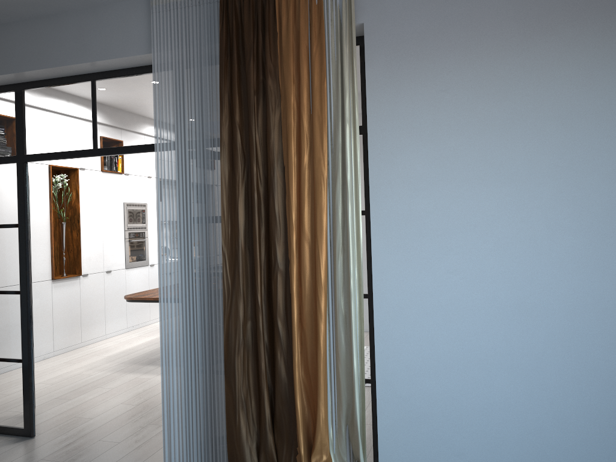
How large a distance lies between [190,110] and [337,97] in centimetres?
96

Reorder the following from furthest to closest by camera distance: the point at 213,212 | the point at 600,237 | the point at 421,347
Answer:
the point at 213,212
the point at 421,347
the point at 600,237

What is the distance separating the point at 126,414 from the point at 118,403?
318 mm

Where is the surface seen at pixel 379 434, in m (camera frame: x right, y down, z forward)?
(0.41, 1.24, 3.04)

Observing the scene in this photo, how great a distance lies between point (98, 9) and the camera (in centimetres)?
361

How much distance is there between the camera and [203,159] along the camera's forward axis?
3341mm

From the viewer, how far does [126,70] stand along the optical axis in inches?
149

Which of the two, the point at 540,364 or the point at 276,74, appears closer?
the point at 540,364

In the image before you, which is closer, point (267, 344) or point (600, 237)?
point (600, 237)

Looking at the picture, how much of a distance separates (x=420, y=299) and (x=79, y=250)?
18.1 feet

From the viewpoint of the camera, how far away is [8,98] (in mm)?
4121

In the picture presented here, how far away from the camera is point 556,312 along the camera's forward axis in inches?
109

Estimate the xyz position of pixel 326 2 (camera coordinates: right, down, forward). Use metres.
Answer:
(0.11, -1.25, 3.09)

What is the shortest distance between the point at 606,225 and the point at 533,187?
0.39 m

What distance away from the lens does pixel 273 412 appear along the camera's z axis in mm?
3144

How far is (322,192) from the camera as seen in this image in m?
3.02

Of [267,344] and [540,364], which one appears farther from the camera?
[267,344]

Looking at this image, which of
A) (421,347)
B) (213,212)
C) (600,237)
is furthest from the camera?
(213,212)

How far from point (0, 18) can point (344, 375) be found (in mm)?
3398

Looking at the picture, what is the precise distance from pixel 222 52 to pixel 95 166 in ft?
16.3

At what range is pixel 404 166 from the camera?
300cm

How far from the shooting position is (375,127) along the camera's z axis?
305cm

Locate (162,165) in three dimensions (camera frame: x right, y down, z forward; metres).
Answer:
(-0.93, -0.33, 3.42)
